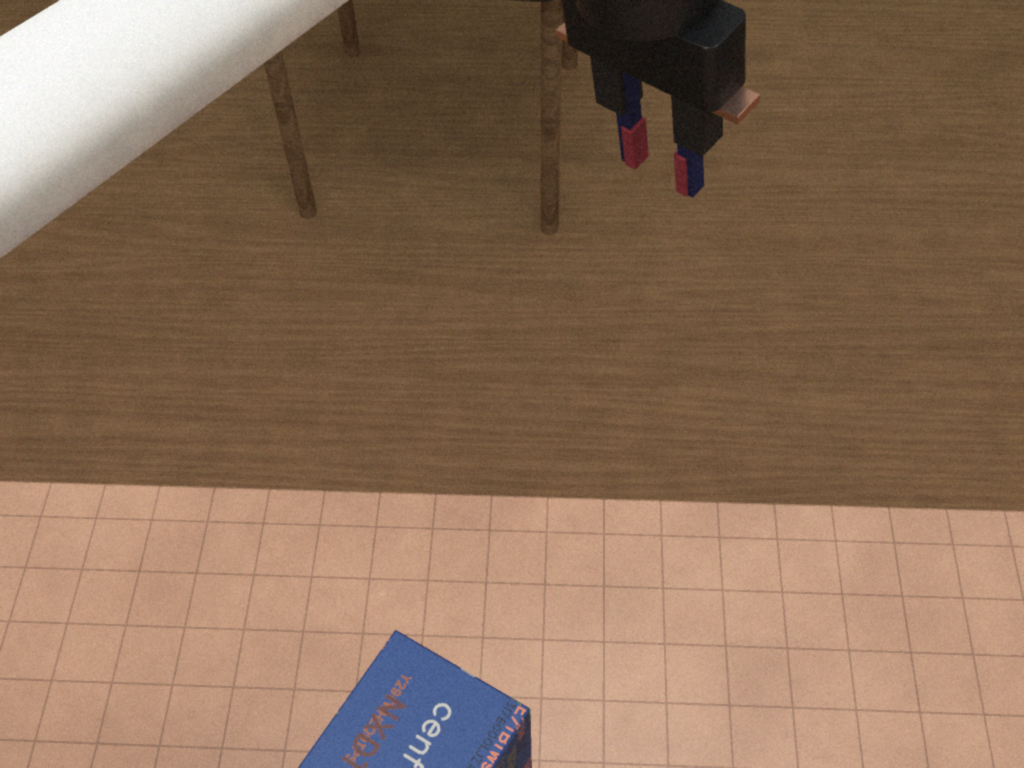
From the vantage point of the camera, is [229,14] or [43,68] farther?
[229,14]

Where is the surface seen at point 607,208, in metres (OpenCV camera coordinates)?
(0.149, -0.274, 1.880)

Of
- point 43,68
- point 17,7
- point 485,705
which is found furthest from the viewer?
point 17,7

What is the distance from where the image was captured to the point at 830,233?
184.1cm

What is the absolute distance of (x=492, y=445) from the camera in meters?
1.635

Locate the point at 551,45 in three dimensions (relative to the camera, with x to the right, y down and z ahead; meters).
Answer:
(0.051, -0.437, 1.552)

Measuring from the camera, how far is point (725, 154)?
1.943m

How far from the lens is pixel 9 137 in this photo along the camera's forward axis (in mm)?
284

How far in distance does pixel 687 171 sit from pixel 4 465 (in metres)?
1.255

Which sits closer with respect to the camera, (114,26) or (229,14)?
(114,26)

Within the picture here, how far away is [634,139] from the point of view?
698 mm

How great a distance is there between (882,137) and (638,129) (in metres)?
1.392

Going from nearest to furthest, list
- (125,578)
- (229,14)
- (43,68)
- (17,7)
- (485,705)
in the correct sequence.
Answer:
(43,68) → (229,14) → (485,705) → (125,578) → (17,7)

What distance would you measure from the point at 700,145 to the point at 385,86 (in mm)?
1487

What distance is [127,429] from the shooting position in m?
1.662

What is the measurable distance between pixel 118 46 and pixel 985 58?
6.676 ft

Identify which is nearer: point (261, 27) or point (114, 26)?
point (114, 26)

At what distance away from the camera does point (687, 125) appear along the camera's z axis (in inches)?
25.37

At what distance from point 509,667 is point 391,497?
0.122 meters

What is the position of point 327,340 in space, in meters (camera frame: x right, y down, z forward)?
(-0.267, -0.063, 1.743)

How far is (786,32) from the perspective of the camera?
6.926ft

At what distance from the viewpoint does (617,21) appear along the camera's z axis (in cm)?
57.6

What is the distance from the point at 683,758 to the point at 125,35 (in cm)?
44.0
